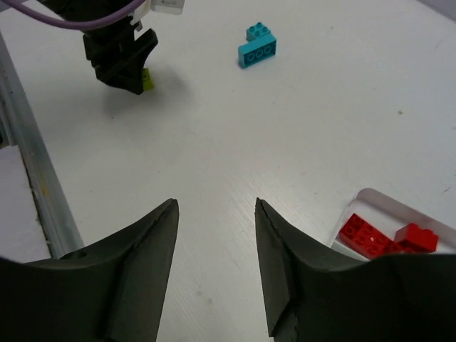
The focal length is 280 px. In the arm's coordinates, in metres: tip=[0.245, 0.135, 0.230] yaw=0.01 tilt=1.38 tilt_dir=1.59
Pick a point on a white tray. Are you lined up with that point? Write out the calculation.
White tray: pixel (387, 214)
Where the gripper would land if it went straight down: (232, 272)
Gap right in the picture ≈ 0.195 m
Gap up in the picture ≈ 0.066 m
Picture right, in the arm's axes = (cos(yaw), sin(yaw)) = (cos(0.01), sin(0.01)) = (1.000, 0.010)
Picture up, in the arm's axes = (-sin(yaw), cos(yaw)) = (-0.010, 1.000)
Move = gap right × picture right + gap up × picture up = 0.195 × (1.000, 0.010) + 0.066 × (-0.010, 1.000) = (0.194, 0.068) m
New position = tip + move = (0.245, 0.135) + (0.194, 0.068) = (0.439, 0.203) m
Distance to move = √(0.194² + 0.068²) = 0.206 m
Lined up (within 0.02 m)? 0.206 ≥ 0.02, so no
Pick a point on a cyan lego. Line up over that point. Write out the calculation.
Cyan lego: pixel (260, 49)
Where the gripper would land if it went straight down: (232, 272)
Gap right in the picture ≈ 0.048 m
Gap up in the picture ≈ 0.349 m
Picture right, in the arm's axes = (cos(yaw), sin(yaw)) = (cos(0.01), sin(0.01)) = (1.000, 0.010)
Picture up, in the arm's axes = (-sin(yaw), cos(yaw)) = (-0.010, 1.000)
Move = gap right × picture right + gap up × picture up = 0.048 × (1.000, 0.010) + 0.349 × (-0.010, 1.000) = (0.045, 0.349) m
New position = tip + move = (0.245, 0.135) + (0.045, 0.349) = (0.290, 0.484) m
Distance to move = √(0.045² + 0.349²) = 0.352 m
Lined up to begin with (within 0.02 m)? 0.352 ≥ 0.02, so no
